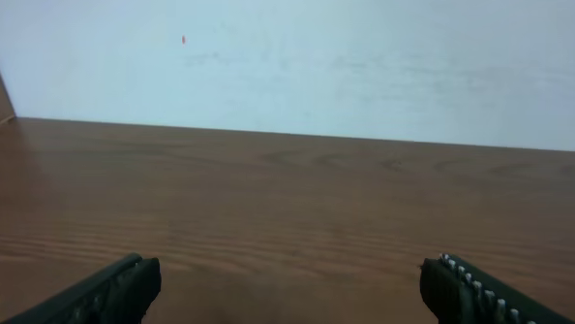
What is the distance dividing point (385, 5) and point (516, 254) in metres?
0.41

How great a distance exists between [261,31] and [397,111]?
29.2cm

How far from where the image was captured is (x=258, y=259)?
339 millimetres

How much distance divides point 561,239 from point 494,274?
0.14 metres

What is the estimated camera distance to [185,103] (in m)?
0.61

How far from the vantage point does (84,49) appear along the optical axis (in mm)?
564

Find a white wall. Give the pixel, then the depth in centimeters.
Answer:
(300, 53), 55.7 centimeters

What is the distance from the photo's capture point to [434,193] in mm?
471

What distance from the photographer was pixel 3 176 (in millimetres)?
450

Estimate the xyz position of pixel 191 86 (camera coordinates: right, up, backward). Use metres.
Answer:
(-0.180, 0.140, -0.590)

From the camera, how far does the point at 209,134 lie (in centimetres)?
61.1

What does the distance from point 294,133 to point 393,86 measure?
0.21 metres

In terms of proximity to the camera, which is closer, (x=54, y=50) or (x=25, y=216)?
(x=25, y=216)

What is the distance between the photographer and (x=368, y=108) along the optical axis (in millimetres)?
600

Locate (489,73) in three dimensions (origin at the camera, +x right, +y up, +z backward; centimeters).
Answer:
(36.8, 16.1, -56.2)

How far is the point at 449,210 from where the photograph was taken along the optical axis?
436mm

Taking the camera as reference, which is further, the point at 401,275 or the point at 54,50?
the point at 54,50

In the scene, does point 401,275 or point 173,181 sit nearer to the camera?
point 401,275
